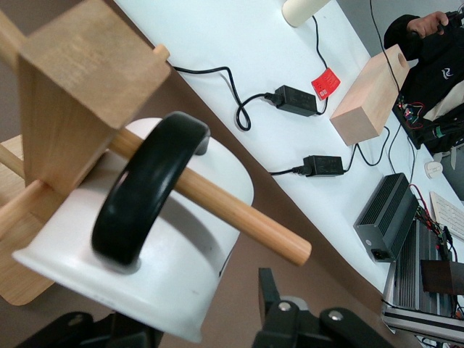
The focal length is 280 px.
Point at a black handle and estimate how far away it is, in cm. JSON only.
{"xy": [138, 196], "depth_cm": 8.4}
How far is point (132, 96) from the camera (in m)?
0.072
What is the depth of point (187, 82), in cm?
49.8
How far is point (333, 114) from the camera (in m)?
0.737
